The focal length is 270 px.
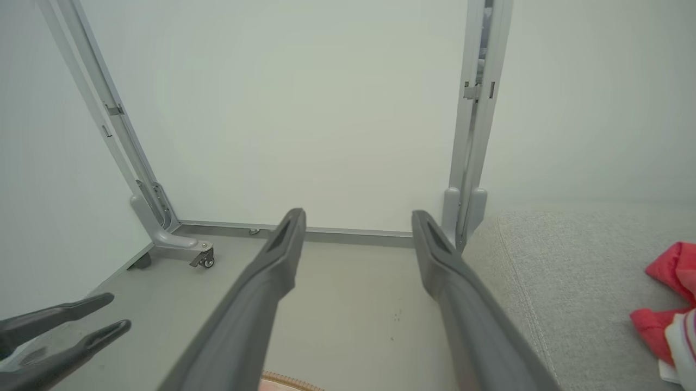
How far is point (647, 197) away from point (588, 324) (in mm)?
630

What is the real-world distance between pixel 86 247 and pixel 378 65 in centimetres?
87.4

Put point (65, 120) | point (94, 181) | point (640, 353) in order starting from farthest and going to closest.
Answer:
1. point (94, 181)
2. point (65, 120)
3. point (640, 353)

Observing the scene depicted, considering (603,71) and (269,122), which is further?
(269,122)

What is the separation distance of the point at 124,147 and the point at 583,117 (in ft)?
4.025

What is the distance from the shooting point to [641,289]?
257mm

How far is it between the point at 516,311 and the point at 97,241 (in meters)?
0.961

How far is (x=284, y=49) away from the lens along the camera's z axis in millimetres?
624

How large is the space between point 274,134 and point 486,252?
59.1 centimetres

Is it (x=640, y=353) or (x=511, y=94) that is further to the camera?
(x=511, y=94)

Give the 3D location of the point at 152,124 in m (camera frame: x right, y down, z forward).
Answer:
(-0.592, -0.214, 0.796)

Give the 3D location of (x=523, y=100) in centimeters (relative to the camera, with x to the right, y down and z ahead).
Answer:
(38.6, -20.7, 57.6)

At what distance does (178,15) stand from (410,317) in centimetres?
92.6

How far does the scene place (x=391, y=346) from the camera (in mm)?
588

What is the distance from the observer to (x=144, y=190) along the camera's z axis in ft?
2.826

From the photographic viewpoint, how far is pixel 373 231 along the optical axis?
2.729 feet

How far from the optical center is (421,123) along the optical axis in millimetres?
646

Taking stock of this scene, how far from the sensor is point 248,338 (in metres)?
0.063

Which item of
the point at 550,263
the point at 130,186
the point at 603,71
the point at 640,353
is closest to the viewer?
the point at 640,353

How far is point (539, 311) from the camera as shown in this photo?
279 millimetres

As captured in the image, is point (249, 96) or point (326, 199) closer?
point (249, 96)

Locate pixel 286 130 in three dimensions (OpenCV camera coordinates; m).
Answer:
(-0.164, -0.174, 0.725)

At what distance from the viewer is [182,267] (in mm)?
876
